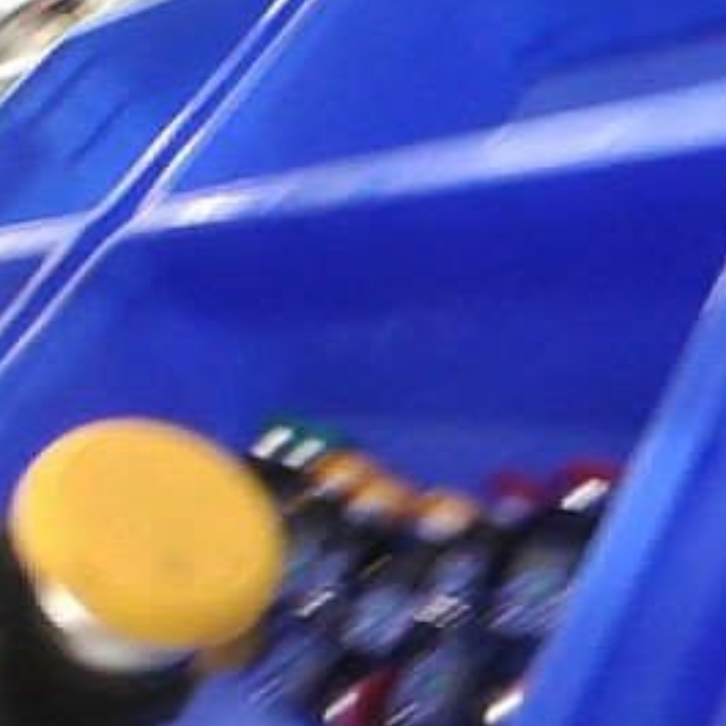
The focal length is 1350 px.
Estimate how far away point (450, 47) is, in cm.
87.6
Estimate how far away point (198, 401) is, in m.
0.729
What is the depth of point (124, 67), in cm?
117.3
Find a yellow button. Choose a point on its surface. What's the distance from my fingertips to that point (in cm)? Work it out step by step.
Where the fingertips would meet: at (352, 637), depth ~ 11.7 cm
Yellow button: at (135, 516), depth ~ 19.1 cm
Ahead = object depth - fingertip depth = 19.1 - 11.7 = 7.4 cm
Right of the fingertips ~ -2.9 cm
Down from the fingertips ~ 0.3 cm
Total distance = sqrt(ahead**2 + right**2 + down**2) = sqrt(7.4**2 + (-2.9)**2 + 0.3**2) = 8.0 cm
